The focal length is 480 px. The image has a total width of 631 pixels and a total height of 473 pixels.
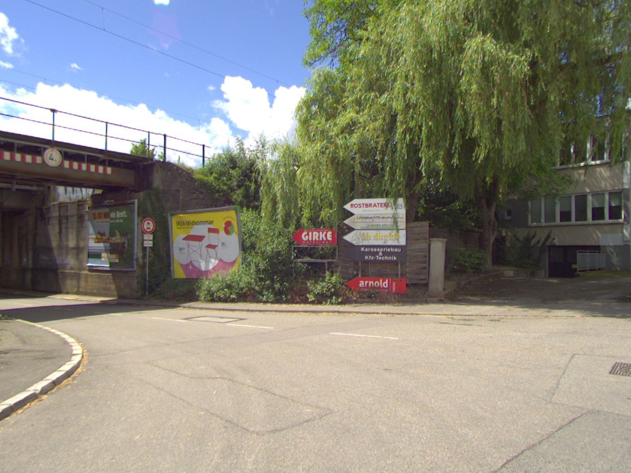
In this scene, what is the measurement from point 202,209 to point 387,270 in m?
7.47

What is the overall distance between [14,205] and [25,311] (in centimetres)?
1284

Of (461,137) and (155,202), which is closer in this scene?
(461,137)

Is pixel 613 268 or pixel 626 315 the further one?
pixel 613 268

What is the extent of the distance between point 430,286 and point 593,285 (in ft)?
22.2

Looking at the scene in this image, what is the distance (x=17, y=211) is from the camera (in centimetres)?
2641

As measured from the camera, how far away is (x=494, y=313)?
12.3 metres

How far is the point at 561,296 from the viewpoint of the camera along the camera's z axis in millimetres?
14479

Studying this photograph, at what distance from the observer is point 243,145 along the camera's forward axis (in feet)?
74.1

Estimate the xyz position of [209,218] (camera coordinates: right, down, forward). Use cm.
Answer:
(-406, -65, 1814)

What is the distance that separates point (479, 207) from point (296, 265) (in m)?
12.9

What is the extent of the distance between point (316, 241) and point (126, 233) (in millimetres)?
8785

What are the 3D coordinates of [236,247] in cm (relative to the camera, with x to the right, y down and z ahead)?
(-293, 39, 1759)

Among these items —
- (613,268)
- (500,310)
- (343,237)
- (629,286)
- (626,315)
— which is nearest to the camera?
(626,315)

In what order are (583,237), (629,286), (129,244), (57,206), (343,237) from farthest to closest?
(583,237) > (57,206) > (129,244) > (629,286) > (343,237)

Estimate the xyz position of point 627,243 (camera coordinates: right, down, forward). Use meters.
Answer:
(16.42, 0.35, 27.12)

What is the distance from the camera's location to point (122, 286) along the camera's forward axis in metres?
19.6

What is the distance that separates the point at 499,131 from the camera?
14.8 metres

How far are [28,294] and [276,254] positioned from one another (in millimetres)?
13902

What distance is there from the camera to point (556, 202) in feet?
99.0

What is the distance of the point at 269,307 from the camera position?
47.7 ft

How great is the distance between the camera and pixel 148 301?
17420 millimetres

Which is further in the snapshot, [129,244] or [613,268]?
[613,268]
